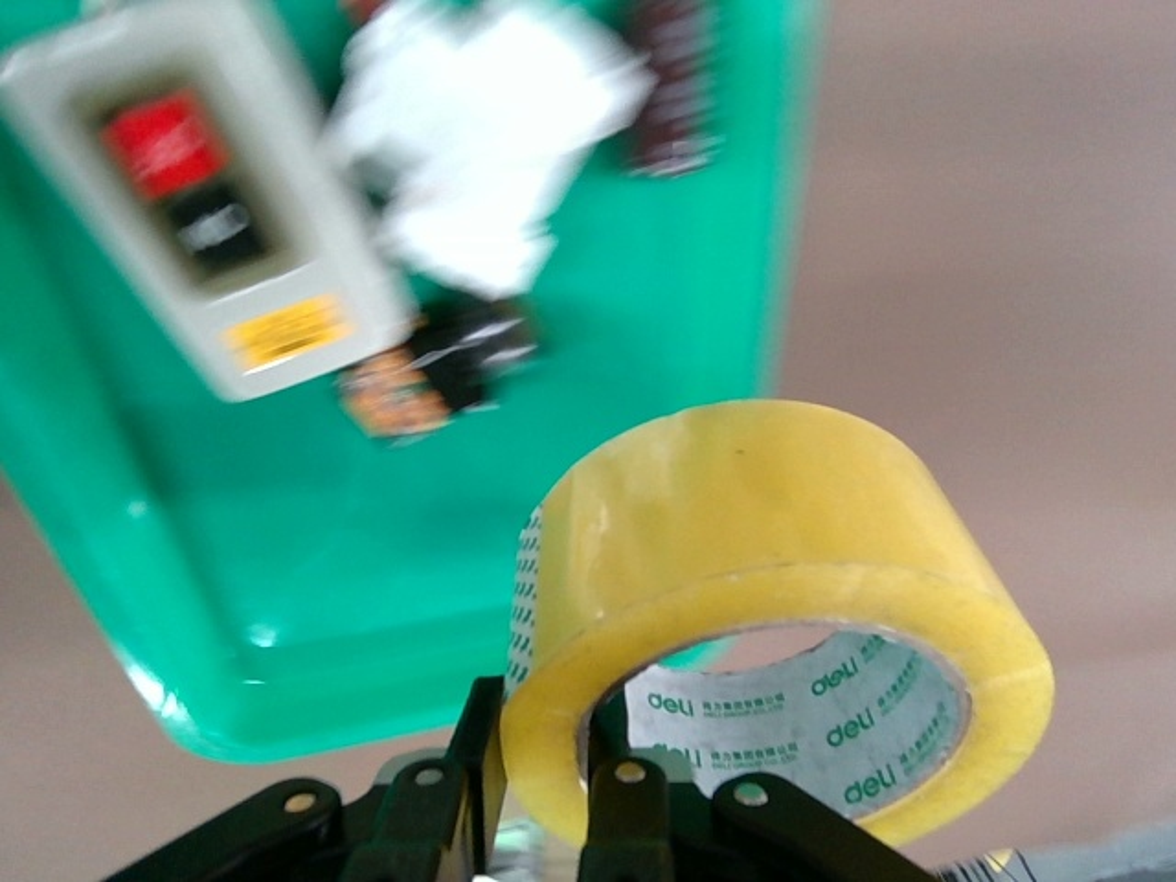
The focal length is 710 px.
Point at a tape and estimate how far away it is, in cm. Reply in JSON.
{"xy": [741, 515], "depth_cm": 12.6}
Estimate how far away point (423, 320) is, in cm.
23.9
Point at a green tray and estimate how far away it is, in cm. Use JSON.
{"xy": [291, 579], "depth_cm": 31.4}
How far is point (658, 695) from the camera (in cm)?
19.7
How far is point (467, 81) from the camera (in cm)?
19.0
